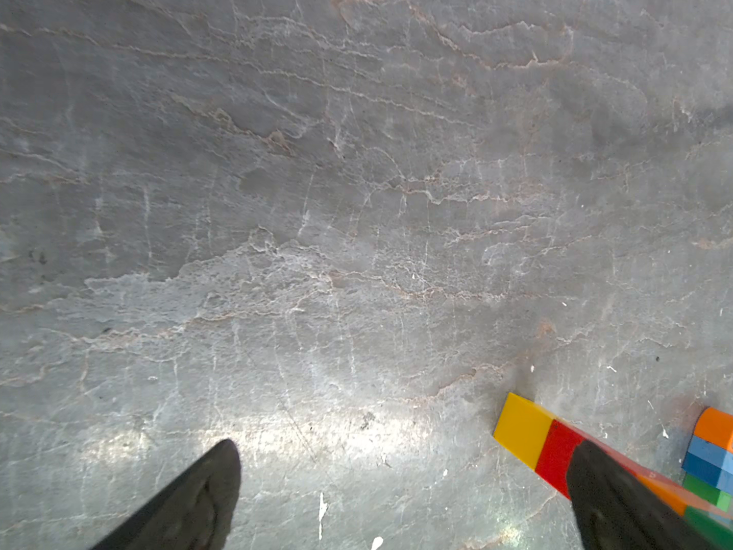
In the pointing direction, the distance still to close between the jaws and the yellow brick located at [524, 421] is 9.4 centimeters.
The off-center distance of the yellow brick located at [524, 421] from the gripper centerline is 7.8 centimeters right.
